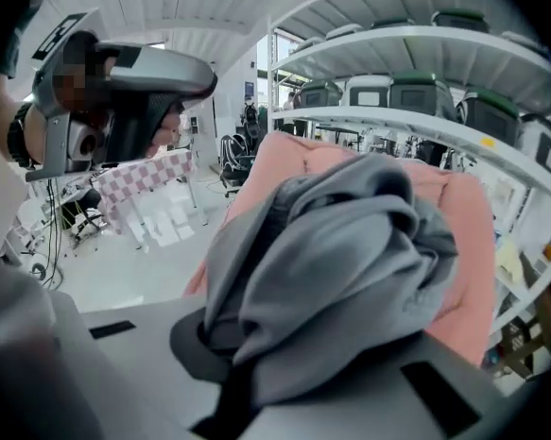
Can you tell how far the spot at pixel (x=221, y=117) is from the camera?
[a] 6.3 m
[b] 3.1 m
b
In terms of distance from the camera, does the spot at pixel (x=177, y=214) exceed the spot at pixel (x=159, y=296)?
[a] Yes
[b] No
a
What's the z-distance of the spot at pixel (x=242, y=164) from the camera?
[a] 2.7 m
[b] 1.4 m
b
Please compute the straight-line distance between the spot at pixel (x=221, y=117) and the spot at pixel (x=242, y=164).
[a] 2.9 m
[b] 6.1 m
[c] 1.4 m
a
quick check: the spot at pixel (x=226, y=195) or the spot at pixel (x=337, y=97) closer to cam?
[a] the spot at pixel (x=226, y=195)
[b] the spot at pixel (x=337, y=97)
b
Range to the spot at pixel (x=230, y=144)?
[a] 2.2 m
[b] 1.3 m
b
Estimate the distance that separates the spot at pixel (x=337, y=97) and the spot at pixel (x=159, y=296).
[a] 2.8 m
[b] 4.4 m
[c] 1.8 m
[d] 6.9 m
c
